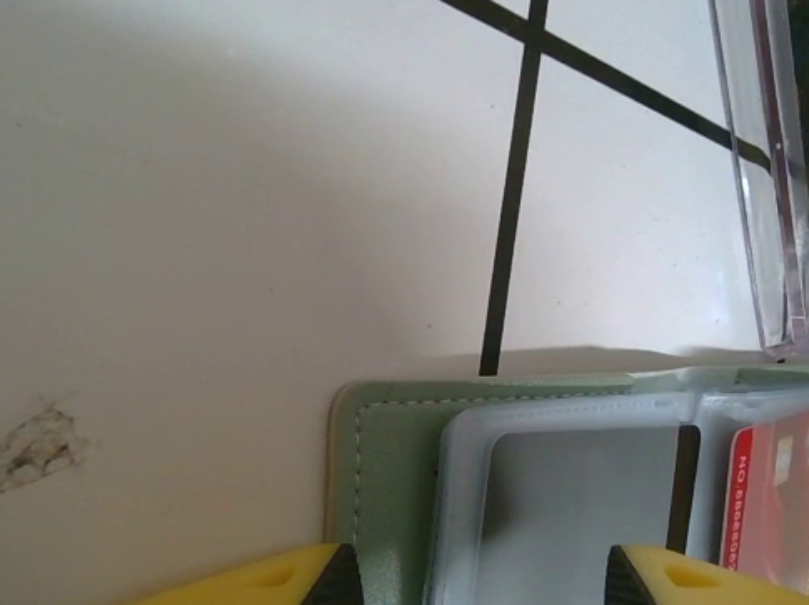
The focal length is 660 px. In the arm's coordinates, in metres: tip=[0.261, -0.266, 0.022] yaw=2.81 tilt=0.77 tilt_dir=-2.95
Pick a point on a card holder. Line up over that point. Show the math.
Card holder: pixel (382, 479)
Going straight down, the gripper lands at: (447, 556)
Gap right in the picture: about -0.007 m
Gap up in the picture: about 0.012 m
Picture right, in the arm's axes = (cos(yaw), sin(yaw)) = (cos(2.81), sin(2.81)) = (-0.946, 0.326)
Picture up, in the arm's axes = (-sin(yaw), cos(yaw)) = (-0.326, -0.946)
Move = gap right * picture right + gap up * picture up = -0.007 * (-0.946, 0.326) + 0.012 * (-0.326, -0.946) = (0.003, -0.014) m
New position = tip + move = (0.261, -0.266) + (0.003, -0.014) = (0.264, -0.280) m
Length of the move = sqrt(0.003^2 + (-0.014)^2) = 0.014 m
Lined up before the move (within 0.02 m)? 0.014 < 0.02, so yes
